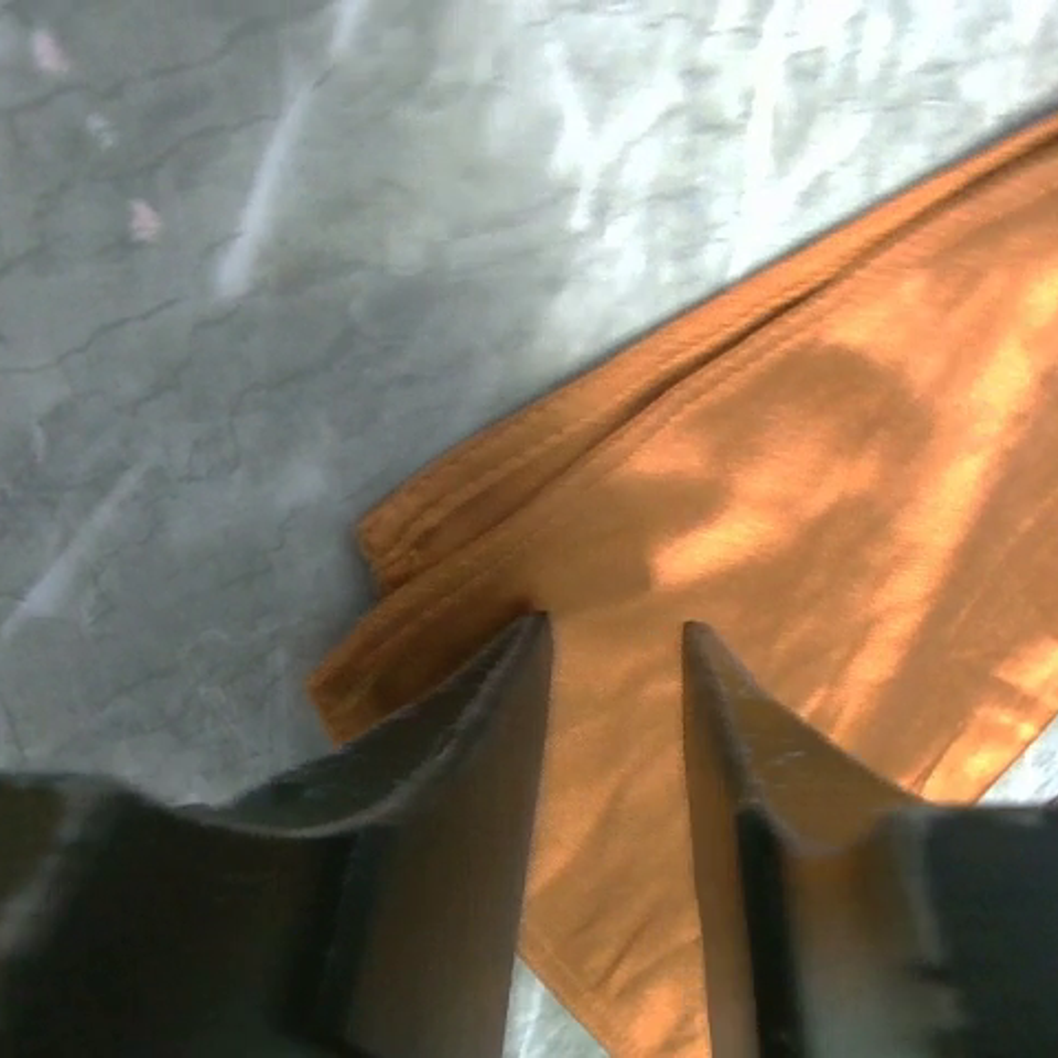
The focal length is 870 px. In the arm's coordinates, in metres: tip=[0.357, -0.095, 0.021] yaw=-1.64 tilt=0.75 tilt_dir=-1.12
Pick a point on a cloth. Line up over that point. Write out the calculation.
Cloth: pixel (887, 463)
Where the gripper would land: (580, 610)
Offset right in the image ≈ 0.085 m
Offset up in the image ≈ 0.004 m
Image right, in the arm's axes = (cos(yaw), sin(yaw)) = (cos(-1.64), sin(-1.64)) = (-0.069, -0.998)
Image up, in the arm's axes = (-sin(yaw), cos(yaw)) = (0.998, -0.069)
Move = offset right × image right + offset up × image up = 0.085 × (-0.069, -0.998) + 0.004 × (0.998, -0.069) = (-0.002, -0.085) m
New position = tip + move = (0.357, -0.095) + (-0.002, -0.085) = (0.355, -0.180) m
Length of the move = √((-0.002)² + (-0.085)²) = 0.085 m
Already lined up (within 0.02 m)? 0.085 ≥ 0.02, so no
